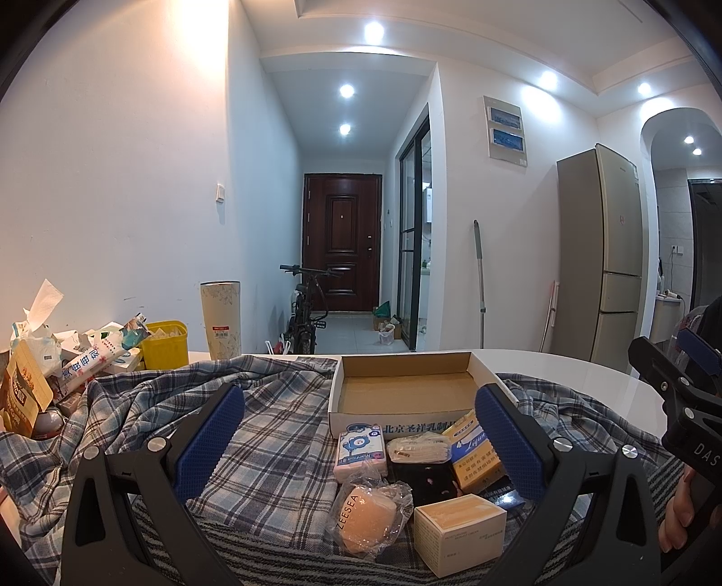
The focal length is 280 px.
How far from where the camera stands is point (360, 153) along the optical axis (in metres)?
3.704

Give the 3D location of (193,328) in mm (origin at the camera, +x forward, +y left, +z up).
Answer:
(1044, 722, -107)

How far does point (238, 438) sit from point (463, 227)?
1.611 metres

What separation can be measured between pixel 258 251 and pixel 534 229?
6.601 feet

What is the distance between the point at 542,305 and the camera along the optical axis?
166.9 cm

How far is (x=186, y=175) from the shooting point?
86.9 centimetres

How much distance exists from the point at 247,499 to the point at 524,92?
2.563 meters

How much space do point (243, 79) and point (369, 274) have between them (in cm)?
339.5

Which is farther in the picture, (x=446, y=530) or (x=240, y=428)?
(x=240, y=428)

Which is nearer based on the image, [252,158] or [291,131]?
[252,158]

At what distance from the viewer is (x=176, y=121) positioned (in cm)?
69.2

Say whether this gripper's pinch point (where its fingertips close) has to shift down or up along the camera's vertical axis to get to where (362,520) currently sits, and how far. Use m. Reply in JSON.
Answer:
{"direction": "down", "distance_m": 0.111}

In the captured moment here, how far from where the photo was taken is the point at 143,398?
0.823ft

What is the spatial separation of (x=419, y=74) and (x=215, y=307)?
217.9 cm

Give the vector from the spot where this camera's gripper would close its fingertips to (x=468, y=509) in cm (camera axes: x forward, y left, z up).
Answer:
(1.4, -7.6, -10.9)

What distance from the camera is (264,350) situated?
2186mm

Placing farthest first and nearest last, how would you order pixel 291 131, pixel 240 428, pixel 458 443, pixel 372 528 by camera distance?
pixel 291 131
pixel 240 428
pixel 458 443
pixel 372 528

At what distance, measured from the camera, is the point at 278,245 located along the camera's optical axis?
2659 mm

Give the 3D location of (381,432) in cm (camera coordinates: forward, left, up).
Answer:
(28.0, -2.3, -14.0)

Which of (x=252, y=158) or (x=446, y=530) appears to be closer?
(x=446, y=530)

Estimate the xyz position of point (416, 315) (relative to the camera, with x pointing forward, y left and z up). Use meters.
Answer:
(2.771, -0.564, -0.117)

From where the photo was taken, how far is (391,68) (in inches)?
58.89

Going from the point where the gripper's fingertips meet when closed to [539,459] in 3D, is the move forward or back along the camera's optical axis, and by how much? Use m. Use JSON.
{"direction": "back", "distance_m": 0.072}

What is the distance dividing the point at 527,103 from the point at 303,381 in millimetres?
2352

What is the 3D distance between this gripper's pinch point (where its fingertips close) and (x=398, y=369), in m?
0.358

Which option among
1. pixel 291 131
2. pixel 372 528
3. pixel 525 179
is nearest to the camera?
pixel 372 528

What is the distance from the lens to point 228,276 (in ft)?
4.684
